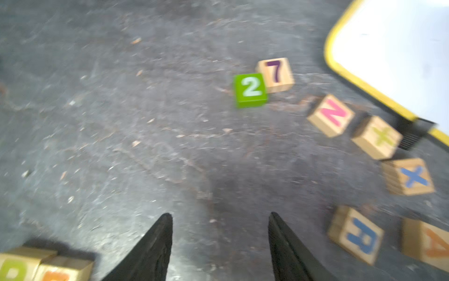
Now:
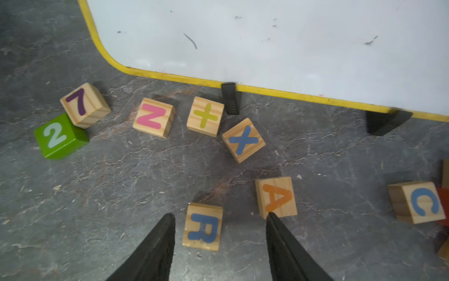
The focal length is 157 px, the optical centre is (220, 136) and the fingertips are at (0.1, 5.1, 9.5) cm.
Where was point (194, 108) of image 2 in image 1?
[373, 125]
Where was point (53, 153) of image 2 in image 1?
[246, 102]
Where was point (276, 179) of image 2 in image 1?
[440, 229]
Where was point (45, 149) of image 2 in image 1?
[239, 95]
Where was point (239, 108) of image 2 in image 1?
[412, 145]
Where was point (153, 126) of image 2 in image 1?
[334, 121]
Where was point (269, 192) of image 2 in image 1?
[432, 239]
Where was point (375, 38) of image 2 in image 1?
out of view
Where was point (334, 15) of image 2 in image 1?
out of view
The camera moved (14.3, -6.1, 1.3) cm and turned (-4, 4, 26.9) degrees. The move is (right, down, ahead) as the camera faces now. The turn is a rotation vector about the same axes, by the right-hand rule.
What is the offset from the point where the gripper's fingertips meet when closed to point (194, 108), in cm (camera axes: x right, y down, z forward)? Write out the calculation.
Same point in image 1: (373, 125)
Lens distortion: small
With the camera's turn undone = (373, 125) rotated by (4, -4, -26.9) degrees = (334, 52)
Shift in x = 334 - 194 = 140 px
Pixels from centre = 334 - 220 = 114 px
Depth = (focal length · move right - pixels from centre · move ahead) / shift = (157 · 14.3 - 114 · 1.3) / 140 = (2245.1 - 148.2) / 140 = 2096.9 / 140 = 15.0 cm
Right of the camera ≈ -2.5 cm
Down from the camera ≈ -2.5 cm
From the fingertips = (right, down, depth) - fingertips = (-2.5, -2.5, 15.0) - (0.1, 5.1, 9.5) = (-2.6, -7.6, 5.5) cm
Is that point where the fingertips would close? no
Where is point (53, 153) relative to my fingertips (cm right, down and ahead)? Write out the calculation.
Same point in image 1: (246, 102)
Lens distortion: small
With the camera's turn undone = (246, 102) rotated by (4, -4, -26.9) degrees = (215, 85)
Shift in x = 215 - 53 = 162 px
Pixels from centre = 215 - 220 = -5 px
Depth = (focal length · move right - pixels from centre · move ahead) / shift = (157 · 14.3 - (-5) · 1.3) / 162 = (2245.1 - (-6.5)) / 162 = 2251.6 / 162 = 13.9 cm
Right of the camera = (x - centre x) · depth / focal length = (53 - 220) · 13.9 / 157 = -14.8 cm
Down from the camera = (y - centre y) · depth / focal length = (153 - 136) · 13.9 / 157 = 1.5 cm
From the fingertips = (right, down, depth) - fingertips = (-14.8, 1.5, 13.9) - (0.1, 5.1, 9.5) = (-14.9, -3.6, 4.4) cm
Is that point where the fingertips would close? no
